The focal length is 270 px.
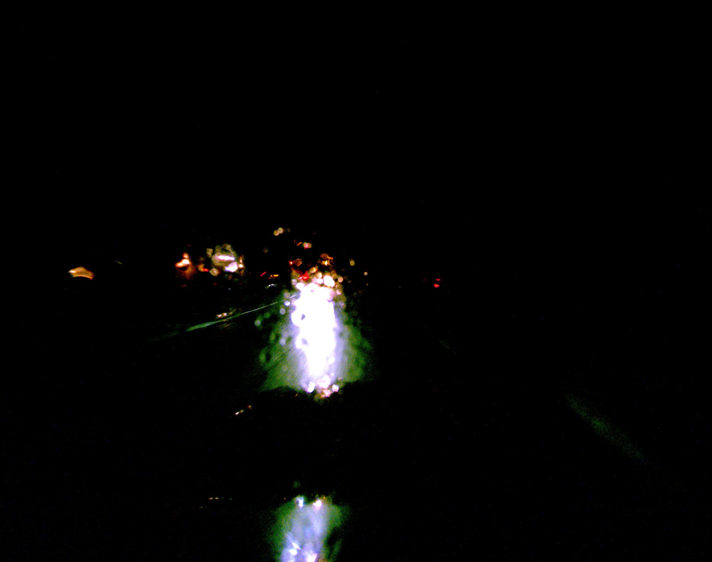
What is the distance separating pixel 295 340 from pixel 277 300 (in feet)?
57.0

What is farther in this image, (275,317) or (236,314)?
(236,314)

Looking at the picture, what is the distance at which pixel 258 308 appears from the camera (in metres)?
15.6

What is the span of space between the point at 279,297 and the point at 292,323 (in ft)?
46.2

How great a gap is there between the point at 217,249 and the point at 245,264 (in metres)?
5.83

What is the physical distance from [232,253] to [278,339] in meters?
32.8

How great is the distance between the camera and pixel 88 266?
28778 millimetres

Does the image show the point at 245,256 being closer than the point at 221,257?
No

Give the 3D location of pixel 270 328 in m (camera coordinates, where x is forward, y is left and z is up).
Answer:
(8.86, 3.02, -1.63)

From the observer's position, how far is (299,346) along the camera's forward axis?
6.43 m

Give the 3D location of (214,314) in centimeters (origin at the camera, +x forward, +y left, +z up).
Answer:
(1307, 718, -171)

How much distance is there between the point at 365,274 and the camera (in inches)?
1775

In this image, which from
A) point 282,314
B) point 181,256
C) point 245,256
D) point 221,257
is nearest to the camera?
point 282,314

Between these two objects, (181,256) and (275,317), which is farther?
(181,256)

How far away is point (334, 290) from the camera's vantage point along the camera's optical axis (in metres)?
24.8

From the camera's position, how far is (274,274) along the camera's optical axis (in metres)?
56.1

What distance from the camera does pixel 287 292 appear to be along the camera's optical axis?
29451 mm

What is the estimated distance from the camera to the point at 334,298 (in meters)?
24.1

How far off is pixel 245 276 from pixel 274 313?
2828 centimetres

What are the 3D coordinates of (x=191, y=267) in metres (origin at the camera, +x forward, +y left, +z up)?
(29.08, 18.56, 1.28)

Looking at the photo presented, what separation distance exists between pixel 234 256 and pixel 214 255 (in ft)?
12.6

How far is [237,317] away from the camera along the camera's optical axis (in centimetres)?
1231

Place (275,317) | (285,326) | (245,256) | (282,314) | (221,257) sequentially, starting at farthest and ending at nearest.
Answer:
(245,256) → (221,257) → (282,314) → (275,317) → (285,326)
